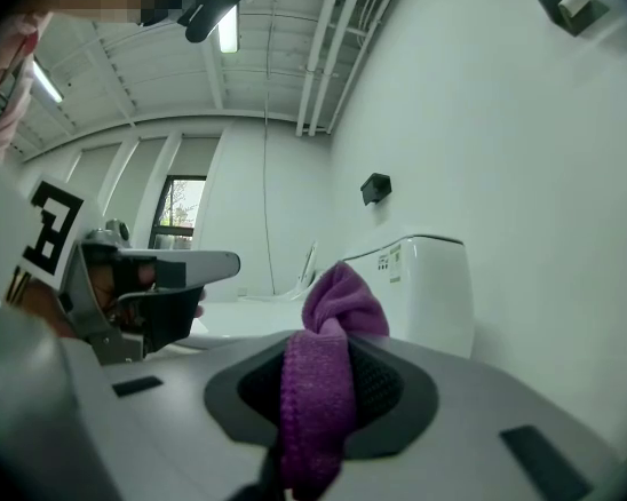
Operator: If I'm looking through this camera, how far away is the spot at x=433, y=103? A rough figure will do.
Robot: 0.50 m
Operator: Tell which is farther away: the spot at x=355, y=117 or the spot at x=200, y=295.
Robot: The spot at x=355, y=117
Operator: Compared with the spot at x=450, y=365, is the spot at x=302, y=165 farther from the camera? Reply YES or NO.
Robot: YES
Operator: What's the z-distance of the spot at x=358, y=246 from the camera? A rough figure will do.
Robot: 0.53 m
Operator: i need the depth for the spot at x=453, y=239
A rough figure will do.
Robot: 0.29 m
